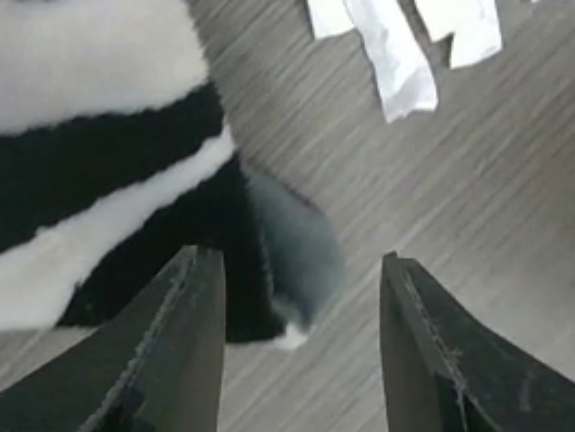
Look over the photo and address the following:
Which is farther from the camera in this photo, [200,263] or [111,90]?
[111,90]

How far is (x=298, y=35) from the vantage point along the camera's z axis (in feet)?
0.678

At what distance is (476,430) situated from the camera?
75 mm

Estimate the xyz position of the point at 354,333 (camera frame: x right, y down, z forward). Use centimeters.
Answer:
(1.8, 3.1, 23.0)

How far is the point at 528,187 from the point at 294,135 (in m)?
0.064

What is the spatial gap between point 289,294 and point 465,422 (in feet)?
0.419

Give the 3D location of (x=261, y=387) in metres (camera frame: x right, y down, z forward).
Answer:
(-0.007, 0.046, 0.231)

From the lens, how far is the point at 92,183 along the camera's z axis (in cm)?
17.7

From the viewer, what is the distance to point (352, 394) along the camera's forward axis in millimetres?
235

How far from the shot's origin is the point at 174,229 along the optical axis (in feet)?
0.617

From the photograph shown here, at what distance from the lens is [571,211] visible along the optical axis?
0.745ft

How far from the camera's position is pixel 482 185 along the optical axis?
0.222 m

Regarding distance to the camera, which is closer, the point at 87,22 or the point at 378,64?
the point at 87,22

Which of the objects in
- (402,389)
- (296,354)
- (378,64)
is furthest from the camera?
(296,354)

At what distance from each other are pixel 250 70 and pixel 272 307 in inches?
2.28

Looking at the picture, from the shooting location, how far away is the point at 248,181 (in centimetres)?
20.7

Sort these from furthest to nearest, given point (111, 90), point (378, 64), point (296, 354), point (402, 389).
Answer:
1. point (296, 354)
2. point (378, 64)
3. point (111, 90)
4. point (402, 389)

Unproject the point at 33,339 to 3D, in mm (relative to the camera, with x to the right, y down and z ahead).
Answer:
(-64, 31, 221)

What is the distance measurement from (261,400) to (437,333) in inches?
5.35

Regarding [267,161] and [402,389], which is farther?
[267,161]

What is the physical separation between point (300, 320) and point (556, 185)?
7.9 centimetres

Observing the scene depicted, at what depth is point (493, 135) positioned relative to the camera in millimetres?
219

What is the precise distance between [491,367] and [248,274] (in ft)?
0.342
